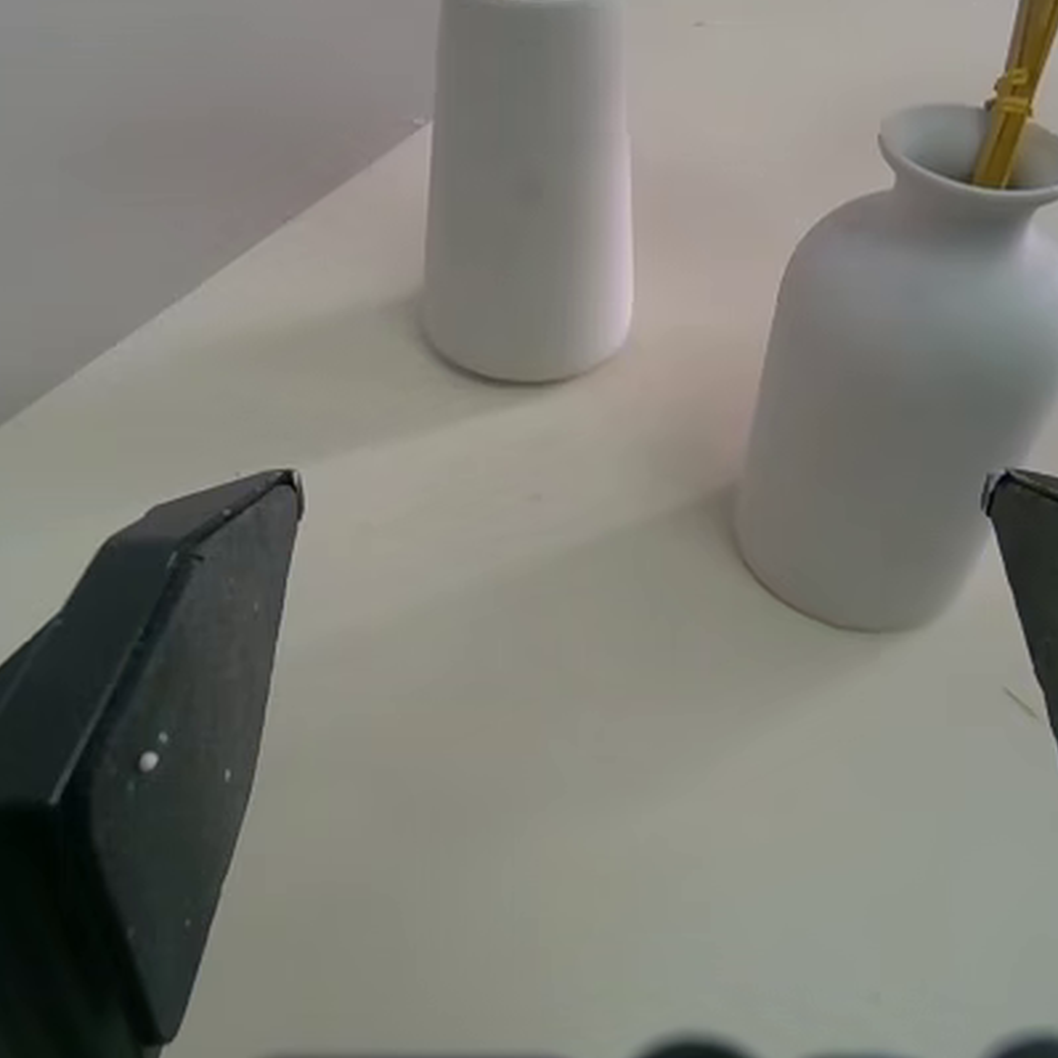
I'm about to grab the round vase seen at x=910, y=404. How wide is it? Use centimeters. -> Best guess: 7.4 centimeters.
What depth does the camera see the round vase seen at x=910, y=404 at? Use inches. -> The round vase seen at x=910, y=404 sits about 10.2 inches away.
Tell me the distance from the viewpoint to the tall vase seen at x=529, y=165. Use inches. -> The tall vase seen at x=529, y=165 sits about 13.2 inches away.
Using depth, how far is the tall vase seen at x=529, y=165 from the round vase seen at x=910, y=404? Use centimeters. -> About 14.6 centimeters apart.
